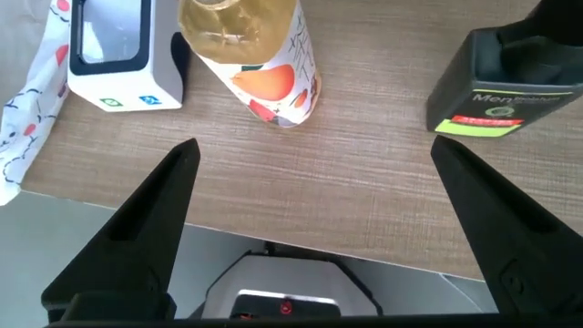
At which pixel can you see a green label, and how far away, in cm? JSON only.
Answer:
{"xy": [474, 130], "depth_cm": 23.7}

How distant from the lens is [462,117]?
0.216 metres

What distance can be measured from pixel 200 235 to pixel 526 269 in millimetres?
1057

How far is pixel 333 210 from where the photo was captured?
269 mm

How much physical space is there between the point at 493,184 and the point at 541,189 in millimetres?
202

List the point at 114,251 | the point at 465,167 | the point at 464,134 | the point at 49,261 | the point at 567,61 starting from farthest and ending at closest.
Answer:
the point at 49,261
the point at 464,134
the point at 567,61
the point at 465,167
the point at 114,251

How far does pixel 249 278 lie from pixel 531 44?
737 mm

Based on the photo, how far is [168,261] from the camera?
0.299 feet

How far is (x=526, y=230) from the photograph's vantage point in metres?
0.076

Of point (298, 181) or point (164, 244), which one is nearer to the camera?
point (164, 244)

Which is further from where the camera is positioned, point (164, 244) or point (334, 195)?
point (334, 195)

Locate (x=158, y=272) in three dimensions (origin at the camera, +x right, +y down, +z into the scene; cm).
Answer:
(-3.7, 3.1, 8.4)

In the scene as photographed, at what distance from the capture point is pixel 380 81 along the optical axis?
28.7 centimetres

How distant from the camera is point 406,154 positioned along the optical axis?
266 mm

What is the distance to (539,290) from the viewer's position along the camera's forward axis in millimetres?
70

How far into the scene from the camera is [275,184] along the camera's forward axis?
288 mm

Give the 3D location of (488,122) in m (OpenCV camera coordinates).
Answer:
(0.144, -0.030, 0.216)

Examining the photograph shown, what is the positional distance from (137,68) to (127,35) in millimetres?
42
